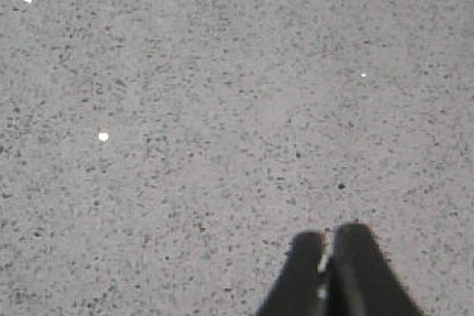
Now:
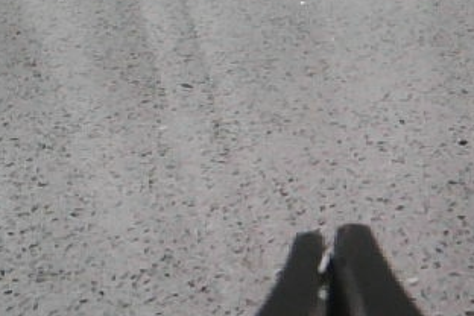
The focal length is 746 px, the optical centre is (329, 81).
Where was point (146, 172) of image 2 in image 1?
[91, 191]
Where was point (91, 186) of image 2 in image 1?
[48, 202]
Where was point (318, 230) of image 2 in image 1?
[225, 270]
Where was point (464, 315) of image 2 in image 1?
out of view
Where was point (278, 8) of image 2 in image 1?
out of view
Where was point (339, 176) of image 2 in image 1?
[244, 214]
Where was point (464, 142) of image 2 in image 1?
[341, 185]
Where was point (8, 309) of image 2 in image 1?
out of view
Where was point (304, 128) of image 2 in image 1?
[220, 153]
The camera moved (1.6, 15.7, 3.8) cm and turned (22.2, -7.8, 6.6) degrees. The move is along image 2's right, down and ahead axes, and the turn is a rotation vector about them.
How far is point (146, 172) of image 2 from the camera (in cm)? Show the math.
Same point in image 1: (91, 191)
Lens distortion: small
Corrected for the turn = (91, 191) rotated by (-22.2, 7.8, -6.6) degrees = (206, 537)
Parallax in y = 537 - 172 = 365 px
Pixels from centre = 537 - 81 = 456 px
Depth = (focal length · move down - pixels from centre · move ahead) / parallax = (746 · 15.7 - 456 · 3.8) / 365 = (11712.2 - 1732.8) / 365 = 9979.4 / 365 = 27.3 cm
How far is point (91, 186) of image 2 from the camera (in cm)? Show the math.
Same point in image 1: (48, 202)
Lens distortion: small
Corrected for the turn = (48, 202) rotated by (-22.2, 7.8, -6.6) degrees = (160, 555)
Parallax in y = 555 - 186 = 369 px
Pixels from centre = 555 - 81 = 474 px
Depth = (focal length · move down - pixels from centre · move ahead) / parallax = (746 · 15.7 - 474 · 3.8) / 369 = (11712.2 - 1801.2) / 369 = 9911 / 369 = 26.9 cm
